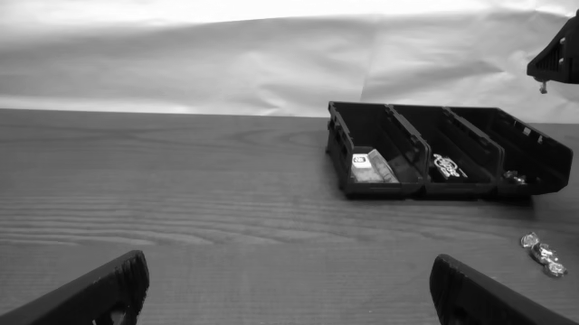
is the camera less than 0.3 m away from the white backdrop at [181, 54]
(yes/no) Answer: no
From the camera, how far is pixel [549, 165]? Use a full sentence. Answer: Pixel [549, 165] is at a depth of 0.40 m.
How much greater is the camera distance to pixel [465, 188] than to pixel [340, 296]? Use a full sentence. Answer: Taking pixel [340, 296] as the reference, pixel [465, 188] is farther away by 0.11 m.
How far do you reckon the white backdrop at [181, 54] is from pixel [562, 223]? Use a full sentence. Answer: A string stretched from the white backdrop at [181, 54] to pixel [562, 223] would measure 0.65 m.
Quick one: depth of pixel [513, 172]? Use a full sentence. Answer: In camera coordinates, pixel [513, 172] has a depth of 0.44 m.
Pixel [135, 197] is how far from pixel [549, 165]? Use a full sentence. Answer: Going straight from pixel [549, 165] to pixel [135, 197] covers 0.56 m.
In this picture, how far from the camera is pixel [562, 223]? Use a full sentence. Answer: The picture puts pixel [562, 223] at a depth of 0.37 m.
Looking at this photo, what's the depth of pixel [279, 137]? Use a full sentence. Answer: The z-distance from the camera to pixel [279, 137] is 0.55 m.
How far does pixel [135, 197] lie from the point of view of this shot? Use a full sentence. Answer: The picture puts pixel [135, 197] at a depth of 0.38 m.
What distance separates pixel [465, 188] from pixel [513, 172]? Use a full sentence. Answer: Pixel [513, 172] lies at a distance from pixel [465, 188] of about 0.12 m.
